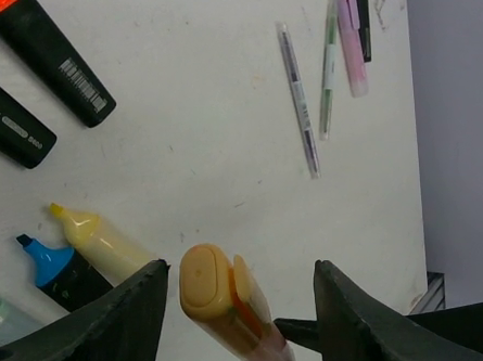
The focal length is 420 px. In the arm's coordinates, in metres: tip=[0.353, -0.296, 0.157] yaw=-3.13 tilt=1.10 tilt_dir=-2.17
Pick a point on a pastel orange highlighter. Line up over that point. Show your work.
Pastel orange highlighter: at (263, 343)
Going straight down, the gripper lands at: (71, 234)
Gap right in the image ≈ 0.004 m
Gap up in the image ≈ -0.028 m
Image right, in the arm's axes = (cos(yaw), sin(yaw)) = (cos(-3.13), sin(-3.13)) = (-1.000, -0.012)
Image up, in the arm's axes = (-sin(yaw), cos(yaw)) = (0.012, -1.000)
Move = gap right · image right + gap up · image up = 0.004 · (-1.000, -0.012) + (-0.028) · (0.012, -1.000) = (-0.004, 0.028) m
Target = tip + move = (0.353, -0.296) + (-0.004, 0.028) = (0.349, -0.268) m
Distance to move = √((-0.004)² + 0.028²) = 0.028 m
Lined up before moving (within 0.02 m)? 0.028 ≥ 0.02, so no
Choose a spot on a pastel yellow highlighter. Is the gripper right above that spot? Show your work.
Pastel yellow highlighter: at (100, 242)
Going straight down, the gripper lands at: (71, 234)
Gap right in the image ≈ 0.016 m
Gap up in the image ≈ -0.006 m
Image right, in the arm's axes = (cos(yaw), sin(yaw)) = (cos(-3.13), sin(-3.13)) = (-1.000, -0.012)
Image up, in the arm's axes = (-sin(yaw), cos(yaw)) = (0.012, -1.000)
Move = gap right · image right + gap up · image up = 0.016 · (-1.000, -0.012) + (-0.006) · (0.012, -1.000) = (-0.016, 0.006) m
Target = tip + move = (0.353, -0.296) + (-0.016, 0.006) = (0.337, -0.290) m
Distance to move = √((-0.016)² + 0.006²) = 0.017 m
Lined up (within 0.02 m)? 0.017 < 0.02, so yes
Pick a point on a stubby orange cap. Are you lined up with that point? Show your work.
Stubby orange cap: at (206, 282)
Going straight down, the gripper lands at: (71, 234)
Gap right in the image ≈ -0.030 m (measured in the arm's xy plane; from this camera angle, the point appears right of the landing spot)
Gap up in the image ≈ 0.000 m
Image right, in the arm's axes = (cos(yaw), sin(yaw)) = (cos(-3.13), sin(-3.13)) = (-1.000, -0.012)
Image up, in the arm's axes = (-sin(yaw), cos(yaw)) = (0.012, -1.000)
Move = gap right · image right + gap up · image up = -0.030 · (-1.000, -0.012) + 0.000 · (0.012, -1.000) = (0.030, 0.000) m
Target = tip + move = (0.353, -0.296) + (0.030, 0.000) = (0.383, -0.296) m
Distance to move = √(0.030² + 0.000²) = 0.030 m
Lined up (within 0.02 m)? 0.030 ≥ 0.02, so no
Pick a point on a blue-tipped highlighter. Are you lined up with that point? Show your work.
Blue-tipped highlighter: at (56, 267)
Going straight down, the gripper lands at: (71, 234)
Gap right in the image ≈ -0.010 m
Gap up in the image ≈ -0.017 m
Image right, in the arm's axes = (cos(yaw), sin(yaw)) = (cos(-3.13), sin(-3.13)) = (-1.000, -0.012)
Image up, in the arm's axes = (-sin(yaw), cos(yaw)) = (0.012, -1.000)
Move = gap right · image right + gap up · image up = -0.010 · (-1.000, -0.012) + (-0.017) · (0.012, -1.000) = (0.010, 0.017) m
Target = tip + move = (0.353, -0.296) + (0.010, 0.017) = (0.363, -0.279) m
Distance to move = √(0.010² + 0.017²) = 0.01972 m
Lined up (within 0.02 m)? 0.01972 < 0.02, so yes
